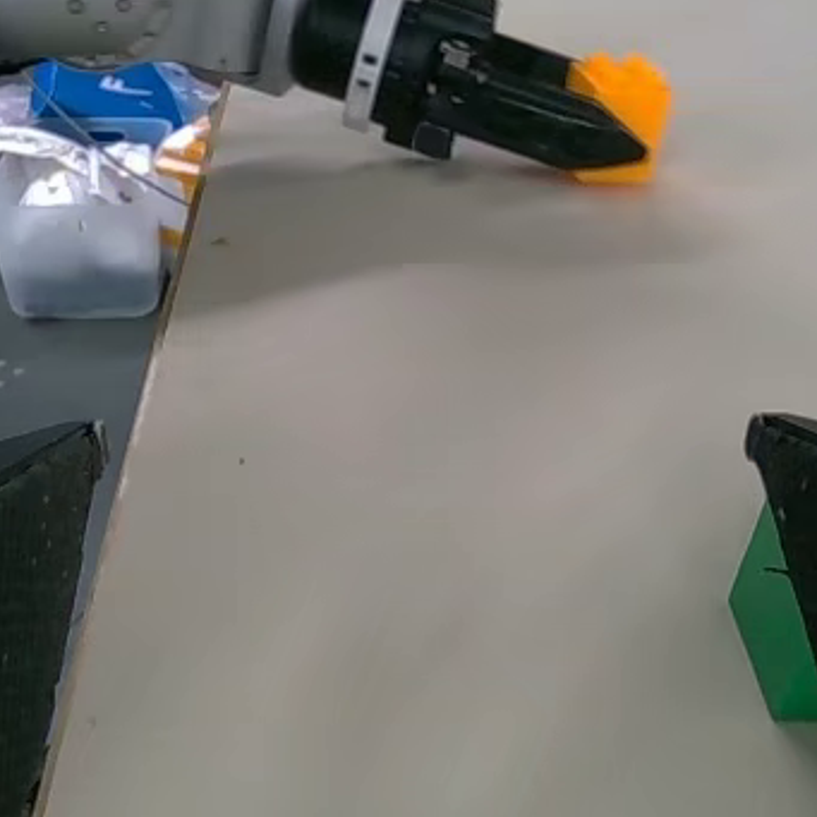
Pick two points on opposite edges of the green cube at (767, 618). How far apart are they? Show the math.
Real span ≈ 3.6 cm
Edge pixels: (747, 549), (798, 721)
Apparent span = √((798 - 747)² + (721 - 549)²) = 179 px
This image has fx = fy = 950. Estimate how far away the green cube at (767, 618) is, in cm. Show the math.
Depth = focal length × real span / apparent span = 950 × 3.6 / 179 = 19.1 cm
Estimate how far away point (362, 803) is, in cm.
17.2
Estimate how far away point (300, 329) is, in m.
0.30
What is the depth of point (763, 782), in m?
0.18
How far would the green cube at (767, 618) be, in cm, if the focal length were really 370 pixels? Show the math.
Depth = focal length × real span / apparent span = 370 × 3.6 / 179 = 7.4 cm
